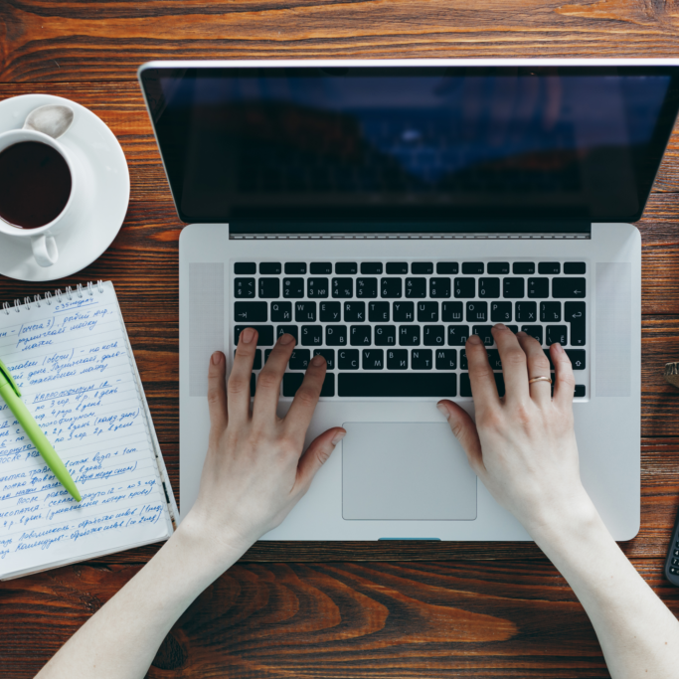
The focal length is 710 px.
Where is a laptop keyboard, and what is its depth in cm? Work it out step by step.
Position in the image: (405, 317)
Endpoints: (234, 324), (585, 314)
Span in the image = √((585 − 234)² + (324 − 314)²) = 351 px
Physical span ≈ 26.6 cm
Distance from the camera = focal length × physical span ÷ span in the image = 710 × 26.6 ÷ 351 = 53.8 cm
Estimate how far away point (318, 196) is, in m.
0.508
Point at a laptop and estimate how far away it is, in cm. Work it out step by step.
Position in the image: (416, 258)
Endpoints: (172, 189), (640, 324)
Span in the image = √((640 − 172)² + (324 − 189)²) = 487 px
Physical span ≈ 36.7 cm
Distance from the camera = focal length × physical span ÷ span in the image = 710 × 36.7 ÷ 487 = 53.5 cm
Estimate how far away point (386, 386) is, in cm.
53.4
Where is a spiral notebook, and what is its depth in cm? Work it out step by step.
Position in the image: (74, 422)
Endpoints: (27, 297), (83, 560)
Span in the image = √((83 − 27)² + (560 − 297)²) = 269 px
Physical span ≈ 21.2 cm
Distance from the camera = focal length × physical span ÷ span in the image = 710 × 21.2 ÷ 269 = 56.0 cm
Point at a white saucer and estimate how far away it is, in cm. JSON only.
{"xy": [88, 197], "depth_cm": 54.9}
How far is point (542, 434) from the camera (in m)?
0.520
